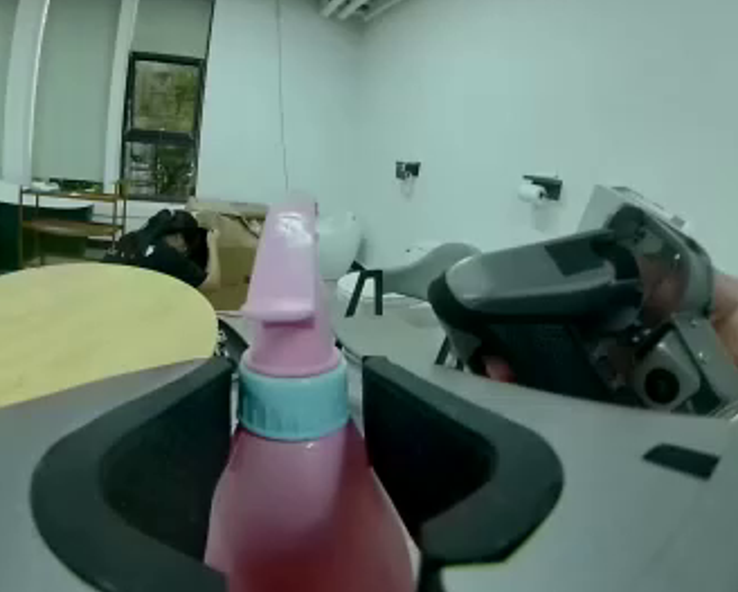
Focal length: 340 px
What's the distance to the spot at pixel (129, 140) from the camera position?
Maybe 231.4 cm.
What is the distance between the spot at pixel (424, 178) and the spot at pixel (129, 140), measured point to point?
It comes to 259.7 cm.
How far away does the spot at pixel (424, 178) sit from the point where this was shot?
The camera is 231.4 cm from the spot at pixel (424, 178).
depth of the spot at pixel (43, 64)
Looks like 158.5 cm.
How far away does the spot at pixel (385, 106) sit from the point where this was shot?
257.2 cm, roughly.
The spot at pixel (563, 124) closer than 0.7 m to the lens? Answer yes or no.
no
